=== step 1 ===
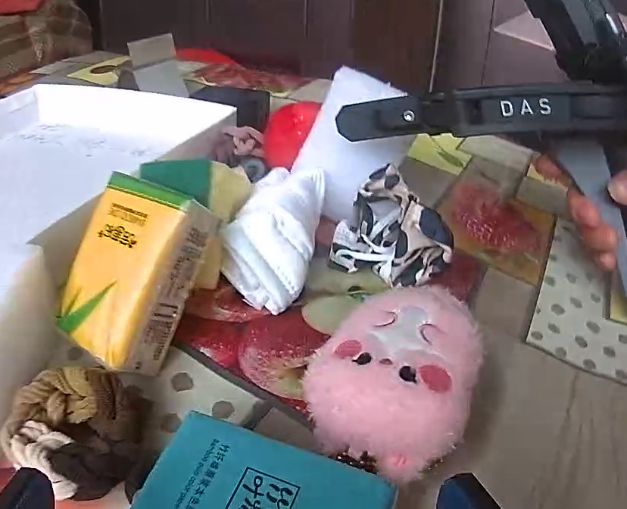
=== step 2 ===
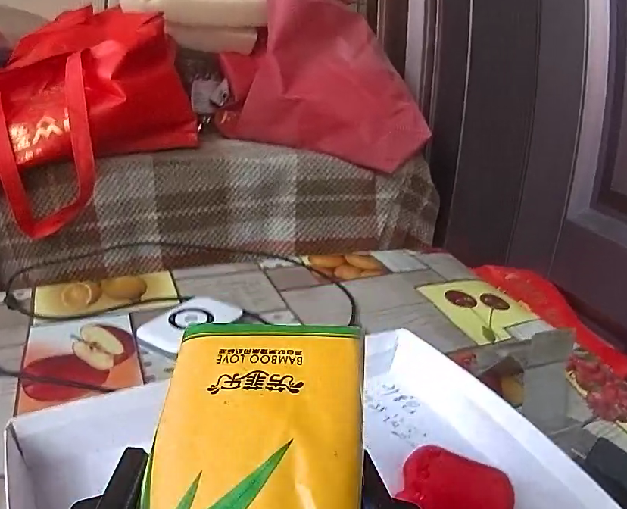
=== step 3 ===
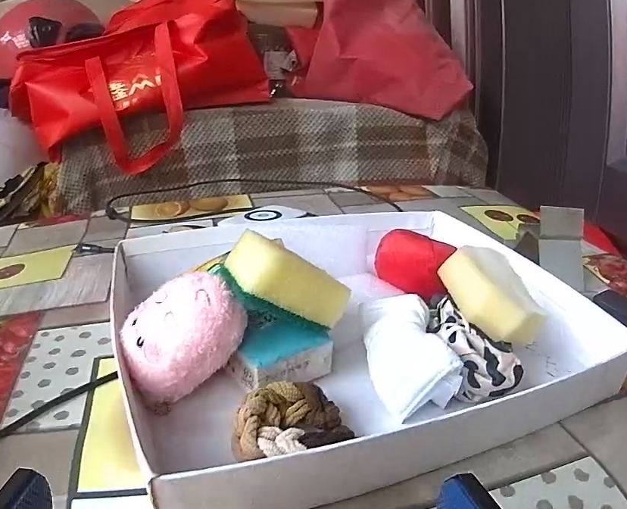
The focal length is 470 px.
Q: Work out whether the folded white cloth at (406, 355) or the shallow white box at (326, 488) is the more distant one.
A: folded white cloth
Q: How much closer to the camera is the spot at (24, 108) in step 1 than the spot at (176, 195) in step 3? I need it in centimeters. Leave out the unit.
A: 33.2
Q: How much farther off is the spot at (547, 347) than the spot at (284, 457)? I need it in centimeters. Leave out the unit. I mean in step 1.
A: 8.6
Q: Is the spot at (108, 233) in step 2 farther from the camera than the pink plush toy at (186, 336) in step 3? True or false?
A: true
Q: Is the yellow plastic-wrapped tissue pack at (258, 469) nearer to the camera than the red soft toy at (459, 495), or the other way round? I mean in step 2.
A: yellow plastic-wrapped tissue pack
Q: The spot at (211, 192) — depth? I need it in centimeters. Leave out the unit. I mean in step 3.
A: 74.5
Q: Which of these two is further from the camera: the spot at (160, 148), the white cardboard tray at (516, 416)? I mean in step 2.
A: spot at (160, 148)
